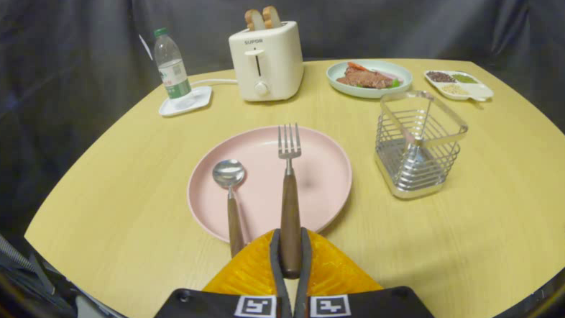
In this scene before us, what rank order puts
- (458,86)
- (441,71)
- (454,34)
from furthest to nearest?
(454,34) → (441,71) → (458,86)

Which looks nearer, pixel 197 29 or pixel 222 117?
pixel 222 117

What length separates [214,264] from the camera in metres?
0.226

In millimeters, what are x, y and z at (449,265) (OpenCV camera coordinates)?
(170, 134, 173)

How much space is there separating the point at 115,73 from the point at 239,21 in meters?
0.566

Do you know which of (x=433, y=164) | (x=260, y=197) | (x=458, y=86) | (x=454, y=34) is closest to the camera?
(x=433, y=164)

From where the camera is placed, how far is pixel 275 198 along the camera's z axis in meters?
0.291

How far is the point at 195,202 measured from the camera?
27.5cm

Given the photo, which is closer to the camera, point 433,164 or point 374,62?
point 433,164

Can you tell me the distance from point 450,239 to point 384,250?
0.080 metres

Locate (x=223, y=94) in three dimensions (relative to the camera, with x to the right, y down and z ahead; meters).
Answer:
(-0.161, -0.195, 0.595)

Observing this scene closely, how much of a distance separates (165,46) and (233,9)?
40.3 cm

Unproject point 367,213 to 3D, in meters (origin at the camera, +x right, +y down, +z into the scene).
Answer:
(0.098, 0.074, 0.255)

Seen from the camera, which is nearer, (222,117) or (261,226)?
(261,226)

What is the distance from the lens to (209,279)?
0.684 feet

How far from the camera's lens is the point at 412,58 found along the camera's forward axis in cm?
67.9

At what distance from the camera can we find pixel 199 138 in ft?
1.429

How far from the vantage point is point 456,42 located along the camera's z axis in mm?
570

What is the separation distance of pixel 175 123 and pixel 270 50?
0.936 ft

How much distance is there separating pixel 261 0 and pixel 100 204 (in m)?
0.833

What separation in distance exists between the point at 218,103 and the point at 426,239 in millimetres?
535

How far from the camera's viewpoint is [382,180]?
290mm

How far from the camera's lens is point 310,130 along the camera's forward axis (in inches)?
13.66
